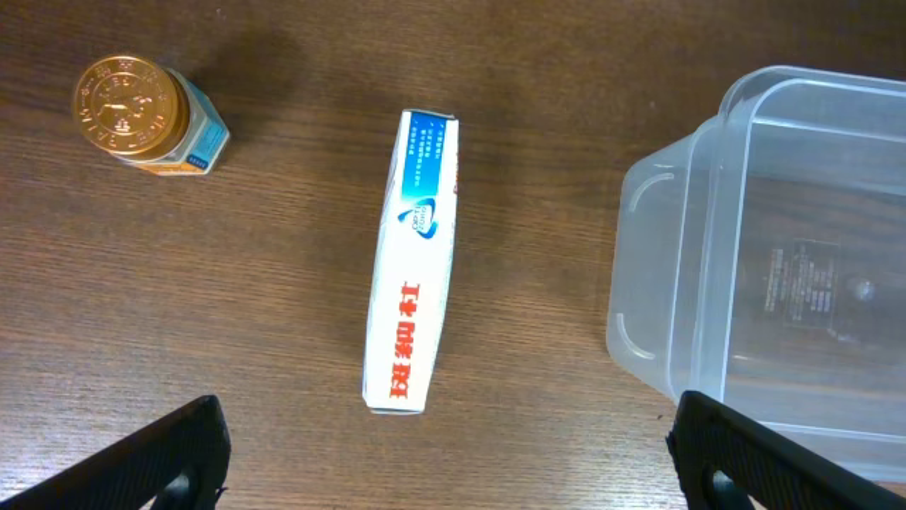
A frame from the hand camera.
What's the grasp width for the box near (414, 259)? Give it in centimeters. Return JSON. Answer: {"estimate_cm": 3.1}
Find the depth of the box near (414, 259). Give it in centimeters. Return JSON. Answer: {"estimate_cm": 18.7}
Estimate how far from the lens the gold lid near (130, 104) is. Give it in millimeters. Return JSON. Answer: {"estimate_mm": 173}
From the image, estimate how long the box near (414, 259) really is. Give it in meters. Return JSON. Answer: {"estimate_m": 0.122}
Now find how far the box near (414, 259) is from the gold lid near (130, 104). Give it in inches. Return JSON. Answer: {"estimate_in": 4.8}
